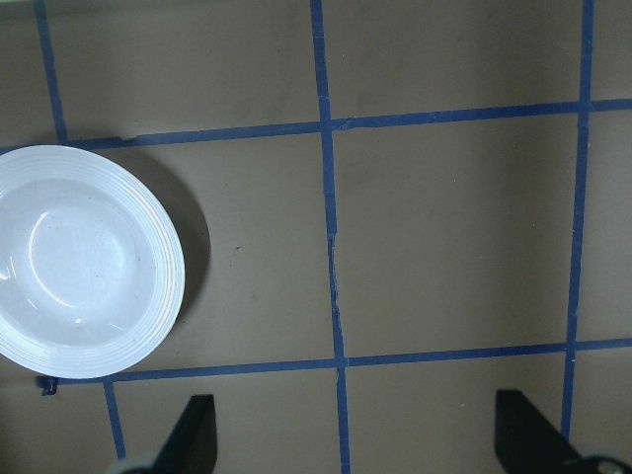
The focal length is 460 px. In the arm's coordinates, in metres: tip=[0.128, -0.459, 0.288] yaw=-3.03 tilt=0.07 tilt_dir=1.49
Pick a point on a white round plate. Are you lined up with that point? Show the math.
White round plate: pixel (93, 262)
Where the gripper would land: (335, 248)
Offset right in the image: about -0.233 m
Offset up in the image: about -0.008 m
Image right, in the arm's axes = (cos(yaw), sin(yaw)) = (cos(-3.03), sin(-3.03)) = (-0.994, -0.111)
Image up, in the arm's axes = (-sin(yaw), cos(yaw)) = (0.111, -0.994)
Move = offset right * image right + offset up * image up = -0.233 * (-0.994, -0.111) + (-0.008) * (0.111, -0.994) = (0.231, 0.034) m
New position = tip + move = (0.128, -0.459) + (0.231, 0.034) = (0.359, -0.425) m
Length of the move = sqrt(0.231^2 + 0.034^2) = 0.233 m
Lined up (within 0.02 m)? 0.233 >= 0.02, so no
